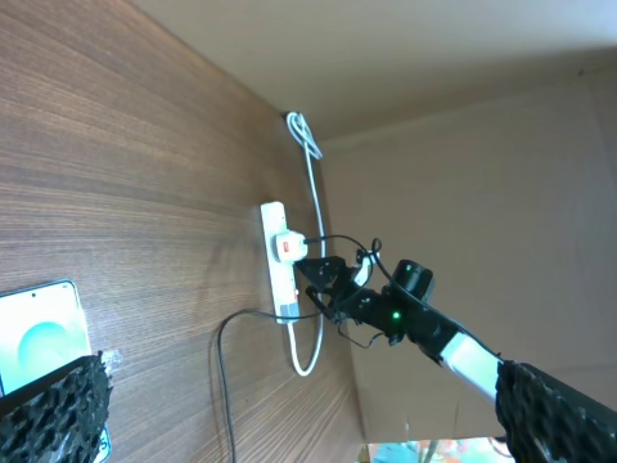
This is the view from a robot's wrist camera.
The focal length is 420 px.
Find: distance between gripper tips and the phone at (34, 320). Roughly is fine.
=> Around 11 in to the phone at (34, 320).
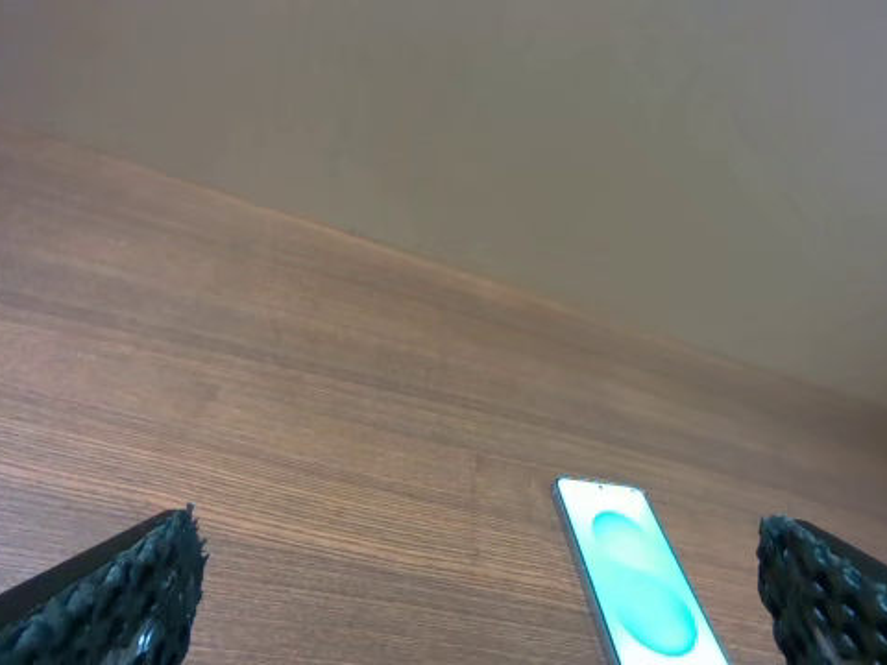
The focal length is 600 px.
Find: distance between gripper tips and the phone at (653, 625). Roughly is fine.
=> Around 11 in to the phone at (653, 625).
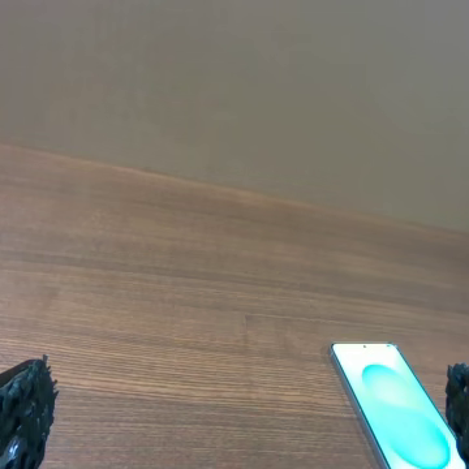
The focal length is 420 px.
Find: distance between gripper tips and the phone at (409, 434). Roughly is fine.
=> Around 11 in to the phone at (409, 434).
